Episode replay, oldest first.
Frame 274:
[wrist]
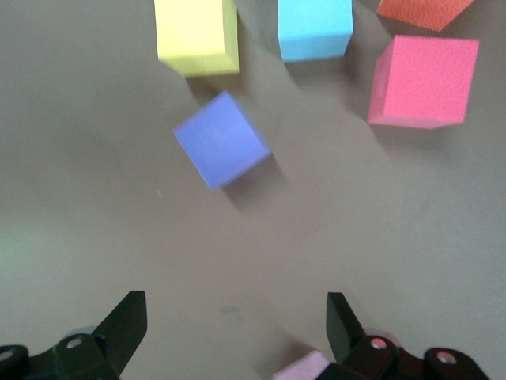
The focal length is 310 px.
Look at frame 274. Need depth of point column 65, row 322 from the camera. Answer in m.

0.382

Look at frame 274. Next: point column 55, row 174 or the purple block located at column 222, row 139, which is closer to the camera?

purple block located at column 222, row 139

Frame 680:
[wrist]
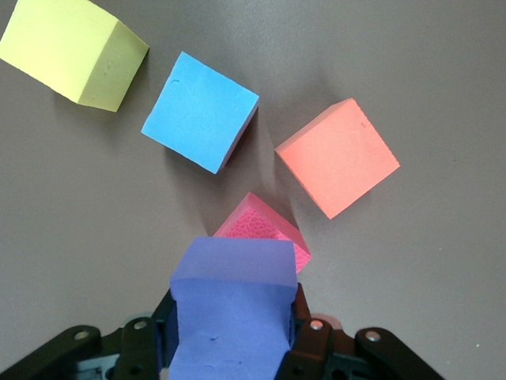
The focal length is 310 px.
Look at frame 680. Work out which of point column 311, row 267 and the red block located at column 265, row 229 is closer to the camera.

red block located at column 265, row 229

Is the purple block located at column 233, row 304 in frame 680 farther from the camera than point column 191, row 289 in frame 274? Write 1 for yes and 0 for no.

0

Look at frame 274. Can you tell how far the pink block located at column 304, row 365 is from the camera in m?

0.336

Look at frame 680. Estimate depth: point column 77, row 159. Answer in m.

0.271

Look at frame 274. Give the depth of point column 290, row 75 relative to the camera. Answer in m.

0.307

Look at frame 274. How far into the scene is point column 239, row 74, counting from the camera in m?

0.314

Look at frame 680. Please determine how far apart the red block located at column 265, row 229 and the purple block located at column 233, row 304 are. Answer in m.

0.089

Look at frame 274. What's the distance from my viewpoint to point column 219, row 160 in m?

0.266

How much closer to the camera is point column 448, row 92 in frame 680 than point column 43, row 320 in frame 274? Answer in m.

0.125

